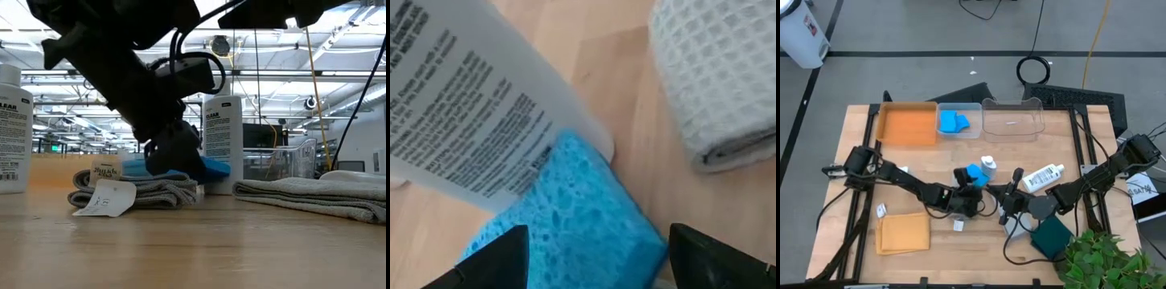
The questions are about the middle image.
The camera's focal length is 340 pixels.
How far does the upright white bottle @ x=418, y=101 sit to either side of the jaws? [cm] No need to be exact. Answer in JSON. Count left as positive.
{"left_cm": 5}
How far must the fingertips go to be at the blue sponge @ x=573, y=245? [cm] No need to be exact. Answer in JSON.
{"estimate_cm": 2}
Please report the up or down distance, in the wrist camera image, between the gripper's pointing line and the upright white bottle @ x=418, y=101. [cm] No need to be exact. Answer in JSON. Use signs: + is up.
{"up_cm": 4}
